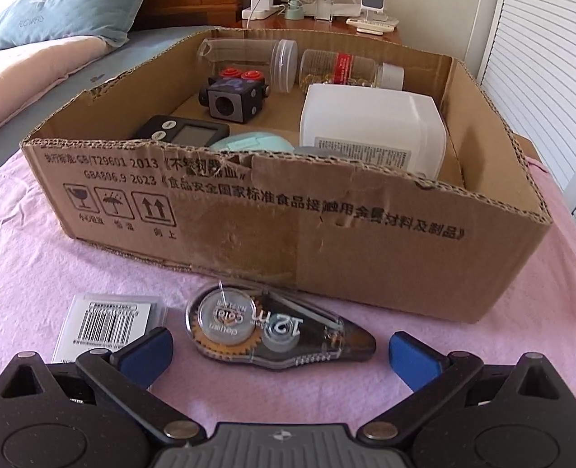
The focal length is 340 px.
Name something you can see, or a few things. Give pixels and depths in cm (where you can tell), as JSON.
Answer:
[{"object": "pink towel", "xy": [45, 269], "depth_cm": 17.3}, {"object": "clear correction tape dispenser", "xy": [280, 333]}, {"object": "flat barcode packet", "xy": [113, 324], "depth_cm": 14.2}, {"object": "black cube toy", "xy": [235, 97], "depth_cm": 24.2}, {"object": "capsule bottle", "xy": [348, 68], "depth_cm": 26.7}, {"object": "black timer", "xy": [185, 129], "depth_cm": 22.6}]

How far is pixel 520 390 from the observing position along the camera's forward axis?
6.4 centimetres

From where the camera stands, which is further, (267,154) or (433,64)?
(433,64)

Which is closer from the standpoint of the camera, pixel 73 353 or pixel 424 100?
pixel 73 353

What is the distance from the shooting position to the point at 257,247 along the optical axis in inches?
5.70

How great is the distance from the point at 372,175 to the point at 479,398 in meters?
0.08

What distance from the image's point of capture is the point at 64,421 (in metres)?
0.05

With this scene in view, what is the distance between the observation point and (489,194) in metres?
0.16

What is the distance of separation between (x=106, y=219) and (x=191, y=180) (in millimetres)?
68

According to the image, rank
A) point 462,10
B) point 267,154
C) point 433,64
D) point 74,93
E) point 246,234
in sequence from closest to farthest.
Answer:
point 267,154
point 246,234
point 433,64
point 74,93
point 462,10

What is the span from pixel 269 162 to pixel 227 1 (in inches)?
40.58

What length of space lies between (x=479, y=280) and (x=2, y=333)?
0.831 ft

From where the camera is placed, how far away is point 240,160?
0.375 feet

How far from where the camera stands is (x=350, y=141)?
0.585ft

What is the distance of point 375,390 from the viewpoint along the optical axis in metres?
0.14

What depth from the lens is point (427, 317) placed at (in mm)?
157

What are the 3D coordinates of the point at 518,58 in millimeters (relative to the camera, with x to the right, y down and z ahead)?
(641, -503, 681)

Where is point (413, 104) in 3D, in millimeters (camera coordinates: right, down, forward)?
(76, -80, 186)
